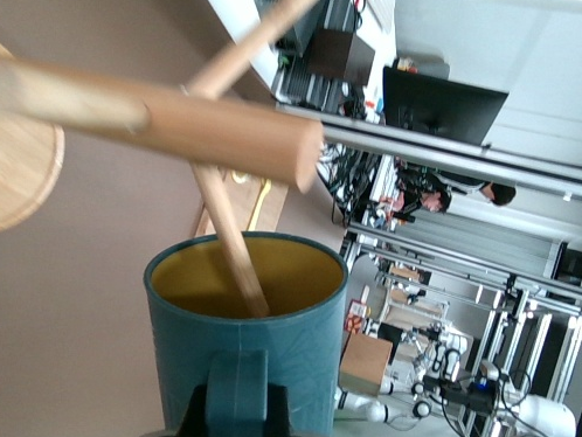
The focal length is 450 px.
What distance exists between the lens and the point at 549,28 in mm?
2938

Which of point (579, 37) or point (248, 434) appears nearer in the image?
point (248, 434)

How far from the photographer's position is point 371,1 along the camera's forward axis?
4.267 feet

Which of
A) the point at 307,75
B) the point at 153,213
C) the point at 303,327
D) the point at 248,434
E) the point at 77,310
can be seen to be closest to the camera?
the point at 248,434

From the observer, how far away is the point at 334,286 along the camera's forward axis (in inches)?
7.13

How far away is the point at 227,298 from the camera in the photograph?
199 millimetres

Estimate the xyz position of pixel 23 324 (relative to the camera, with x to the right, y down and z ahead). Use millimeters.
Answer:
(-261, 103, 422)

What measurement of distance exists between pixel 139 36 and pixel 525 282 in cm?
169.5

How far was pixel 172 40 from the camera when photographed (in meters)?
0.527

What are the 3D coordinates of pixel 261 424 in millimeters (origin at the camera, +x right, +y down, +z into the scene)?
(-8, 56, 121)

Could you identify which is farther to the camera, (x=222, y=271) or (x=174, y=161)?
(x=174, y=161)

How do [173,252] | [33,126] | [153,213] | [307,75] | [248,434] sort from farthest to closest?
[307,75] > [153,213] > [33,126] > [173,252] > [248,434]

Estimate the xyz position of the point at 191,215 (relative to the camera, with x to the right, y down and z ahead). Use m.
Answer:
(-0.151, -0.004, 0.678)

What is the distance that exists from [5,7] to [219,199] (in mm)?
284

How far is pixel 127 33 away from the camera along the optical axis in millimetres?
457

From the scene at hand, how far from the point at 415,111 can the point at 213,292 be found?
1242mm

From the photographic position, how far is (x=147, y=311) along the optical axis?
0.631 m

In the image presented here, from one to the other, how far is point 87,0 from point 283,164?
1.168 ft

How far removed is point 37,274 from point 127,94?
33.9cm

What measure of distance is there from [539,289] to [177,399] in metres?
2.037

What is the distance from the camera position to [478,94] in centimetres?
116.0

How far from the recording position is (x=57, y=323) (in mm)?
465

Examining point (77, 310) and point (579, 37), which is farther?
point (579, 37)
